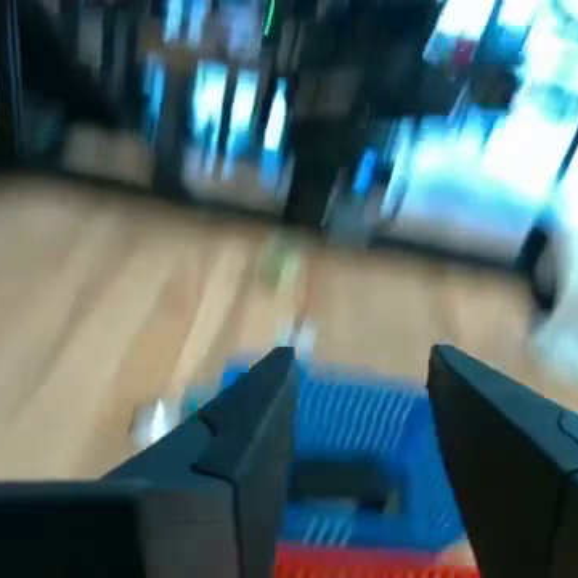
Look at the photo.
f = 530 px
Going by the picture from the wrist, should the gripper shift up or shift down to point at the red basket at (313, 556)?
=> down
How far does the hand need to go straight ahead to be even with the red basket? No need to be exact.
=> around 10 cm
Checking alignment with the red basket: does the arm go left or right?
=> left
